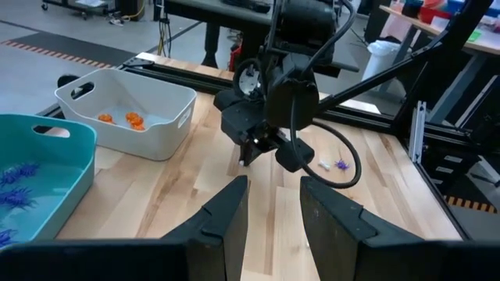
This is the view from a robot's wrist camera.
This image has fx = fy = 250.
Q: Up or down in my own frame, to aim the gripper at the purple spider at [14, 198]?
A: down
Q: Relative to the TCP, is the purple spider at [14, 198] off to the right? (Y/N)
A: N
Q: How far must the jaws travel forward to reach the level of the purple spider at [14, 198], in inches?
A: 6.9 inches
